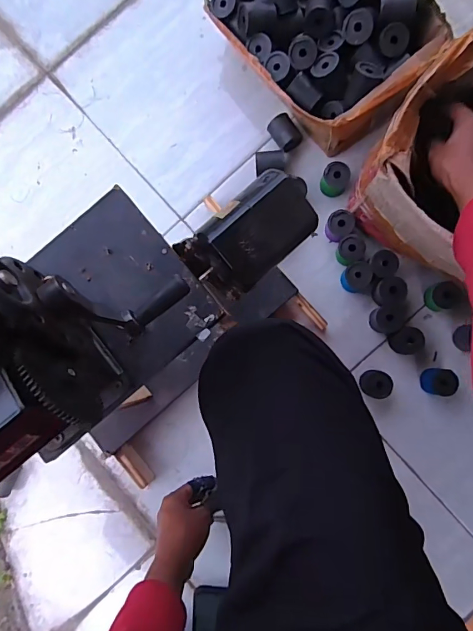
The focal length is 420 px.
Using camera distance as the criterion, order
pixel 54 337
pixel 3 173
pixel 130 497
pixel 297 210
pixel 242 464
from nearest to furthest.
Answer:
pixel 54 337 → pixel 297 210 → pixel 242 464 → pixel 130 497 → pixel 3 173

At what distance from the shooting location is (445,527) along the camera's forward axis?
2.163 ft

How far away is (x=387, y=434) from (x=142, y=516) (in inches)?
17.37

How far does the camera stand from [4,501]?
0.744 m

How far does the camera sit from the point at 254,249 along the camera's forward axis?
0.346 metres

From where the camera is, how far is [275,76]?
2.226 feet

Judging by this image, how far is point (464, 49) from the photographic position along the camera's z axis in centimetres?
51.6

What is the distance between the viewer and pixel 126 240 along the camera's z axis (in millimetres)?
368

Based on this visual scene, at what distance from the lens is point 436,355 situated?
701 millimetres

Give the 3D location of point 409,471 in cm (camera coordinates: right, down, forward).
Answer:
(28.8, 25.9, 70.3)

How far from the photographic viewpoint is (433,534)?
66.8 centimetres

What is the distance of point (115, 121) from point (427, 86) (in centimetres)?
54.6

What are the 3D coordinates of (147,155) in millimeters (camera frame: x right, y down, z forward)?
(-165, -296, 786)

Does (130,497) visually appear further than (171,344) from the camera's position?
Yes

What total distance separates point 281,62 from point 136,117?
0.938 ft

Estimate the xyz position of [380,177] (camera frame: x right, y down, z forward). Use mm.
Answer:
(180, -173, 531)

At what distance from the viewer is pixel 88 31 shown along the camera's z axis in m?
0.825

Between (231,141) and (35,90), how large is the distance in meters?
0.402

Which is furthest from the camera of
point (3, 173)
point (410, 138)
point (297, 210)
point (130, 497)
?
point (3, 173)

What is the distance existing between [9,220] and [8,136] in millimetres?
170

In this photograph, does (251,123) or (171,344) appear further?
(251,123)

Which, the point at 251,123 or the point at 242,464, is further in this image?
the point at 251,123

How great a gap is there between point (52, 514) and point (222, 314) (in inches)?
24.00
